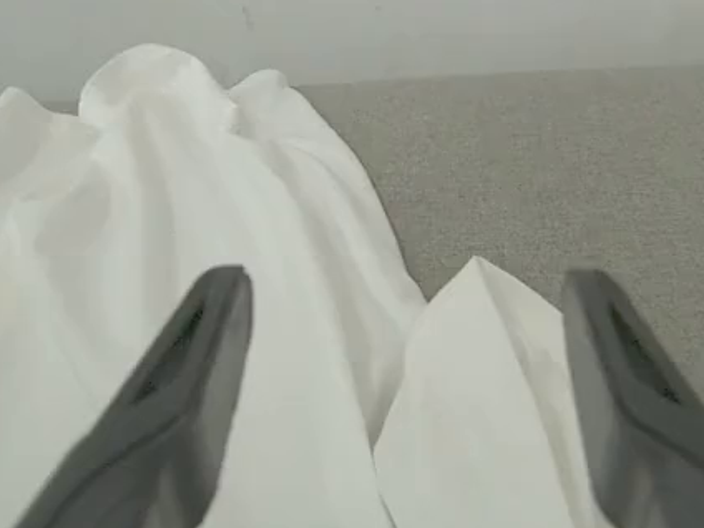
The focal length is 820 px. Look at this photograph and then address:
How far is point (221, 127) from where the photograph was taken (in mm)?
451

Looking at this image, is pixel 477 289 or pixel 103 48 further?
pixel 103 48

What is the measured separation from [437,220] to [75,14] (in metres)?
0.43

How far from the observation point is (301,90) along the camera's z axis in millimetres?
530

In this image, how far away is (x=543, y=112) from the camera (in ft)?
1.53

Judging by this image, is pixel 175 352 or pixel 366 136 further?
pixel 366 136

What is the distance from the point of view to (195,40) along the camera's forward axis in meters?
0.67

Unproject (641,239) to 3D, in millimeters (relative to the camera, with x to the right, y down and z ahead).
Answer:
(130, -11, 361)

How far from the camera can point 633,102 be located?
0.47 meters

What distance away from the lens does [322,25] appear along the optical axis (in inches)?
25.75

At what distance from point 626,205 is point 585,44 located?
12.26 inches

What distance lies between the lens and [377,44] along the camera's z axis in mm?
662

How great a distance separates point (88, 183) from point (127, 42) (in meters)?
0.30

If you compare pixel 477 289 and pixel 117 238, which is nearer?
pixel 477 289

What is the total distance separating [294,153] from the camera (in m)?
0.43

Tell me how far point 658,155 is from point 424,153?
0.12m

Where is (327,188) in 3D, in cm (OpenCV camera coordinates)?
(-1.2, -3.7, 39.9)

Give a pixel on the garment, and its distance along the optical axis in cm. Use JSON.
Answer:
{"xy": [133, 254], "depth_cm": 37.3}
